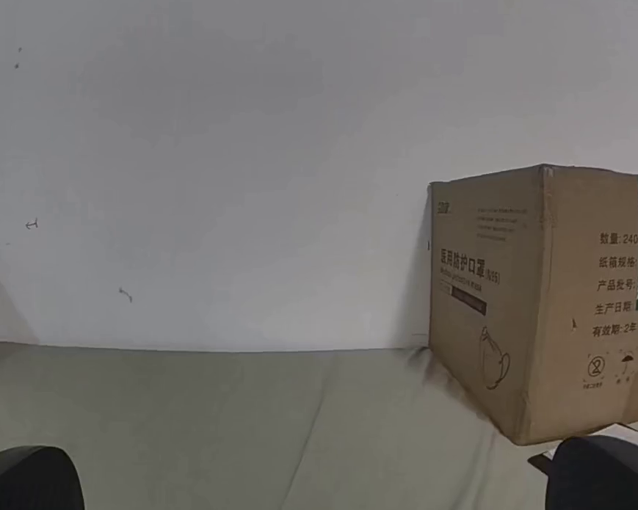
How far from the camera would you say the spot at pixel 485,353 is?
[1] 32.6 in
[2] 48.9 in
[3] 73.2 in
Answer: [1] 32.6 in
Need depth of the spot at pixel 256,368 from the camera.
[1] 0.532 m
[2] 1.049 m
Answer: [2] 1.049 m
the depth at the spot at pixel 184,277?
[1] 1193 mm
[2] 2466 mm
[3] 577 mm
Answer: [1] 1193 mm
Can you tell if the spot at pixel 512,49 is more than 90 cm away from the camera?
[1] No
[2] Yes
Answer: [2] Yes
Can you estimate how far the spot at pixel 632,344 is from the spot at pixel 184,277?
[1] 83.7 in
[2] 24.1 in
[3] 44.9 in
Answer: [3] 44.9 in
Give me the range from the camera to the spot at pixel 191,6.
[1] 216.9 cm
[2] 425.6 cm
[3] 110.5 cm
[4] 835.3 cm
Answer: [3] 110.5 cm
